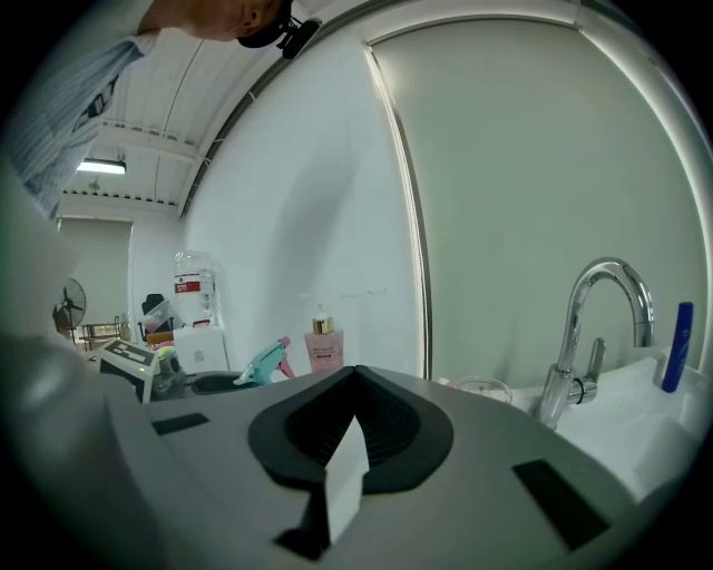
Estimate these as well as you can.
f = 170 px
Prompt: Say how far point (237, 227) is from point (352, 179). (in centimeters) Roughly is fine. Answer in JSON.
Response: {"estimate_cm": 69}

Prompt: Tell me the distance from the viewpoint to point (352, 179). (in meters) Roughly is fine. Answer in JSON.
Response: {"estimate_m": 0.36}

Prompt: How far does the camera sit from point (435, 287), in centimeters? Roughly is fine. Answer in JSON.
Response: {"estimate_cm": 44}

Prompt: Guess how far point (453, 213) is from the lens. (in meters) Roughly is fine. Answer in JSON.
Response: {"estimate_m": 0.40}

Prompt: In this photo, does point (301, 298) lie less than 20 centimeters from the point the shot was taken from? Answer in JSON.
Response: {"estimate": false}

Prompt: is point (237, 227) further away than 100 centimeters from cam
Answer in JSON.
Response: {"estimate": false}

